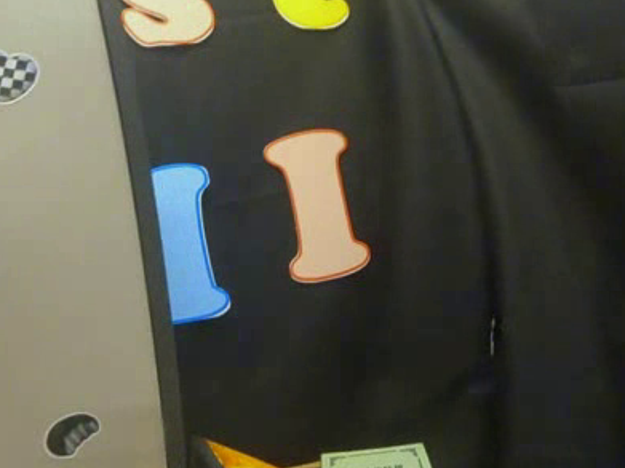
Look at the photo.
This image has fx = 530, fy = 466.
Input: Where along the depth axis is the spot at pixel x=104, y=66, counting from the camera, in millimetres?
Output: 362 mm, roughly.
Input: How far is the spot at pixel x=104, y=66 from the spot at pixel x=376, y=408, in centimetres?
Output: It's about 92.3 cm.
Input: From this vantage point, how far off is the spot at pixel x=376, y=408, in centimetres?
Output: It's roughly 102.9 cm from the lens.
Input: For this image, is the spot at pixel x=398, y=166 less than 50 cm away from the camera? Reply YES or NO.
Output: NO
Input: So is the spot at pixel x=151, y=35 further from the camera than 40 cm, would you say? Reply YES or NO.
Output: YES
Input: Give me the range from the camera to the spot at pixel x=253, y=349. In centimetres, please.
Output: Around 93.4 cm.
